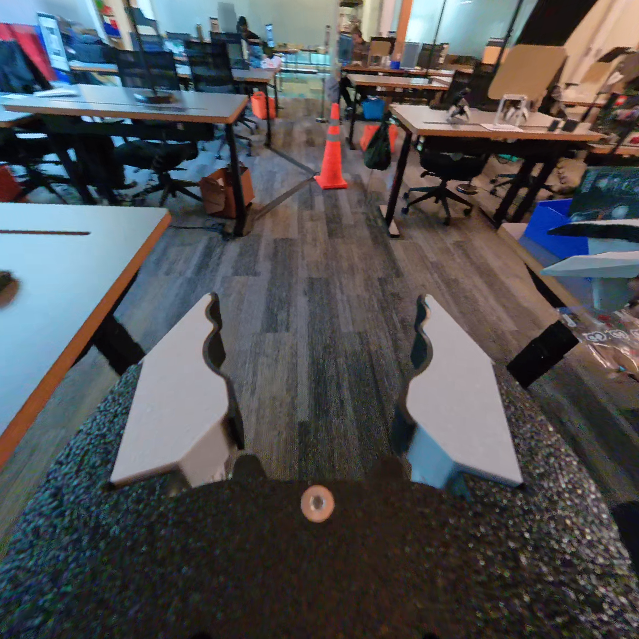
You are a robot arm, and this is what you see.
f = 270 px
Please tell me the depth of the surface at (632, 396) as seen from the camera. 52.4 in, roughly.
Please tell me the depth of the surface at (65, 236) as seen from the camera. 27.8 in, roughly.
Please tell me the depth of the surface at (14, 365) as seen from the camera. 17.3 in, roughly.
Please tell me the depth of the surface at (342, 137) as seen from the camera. 172.0 in, roughly.
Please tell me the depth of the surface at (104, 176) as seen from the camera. 82.0 in, roughly.
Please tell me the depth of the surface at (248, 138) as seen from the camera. 143.1 in, roughly.
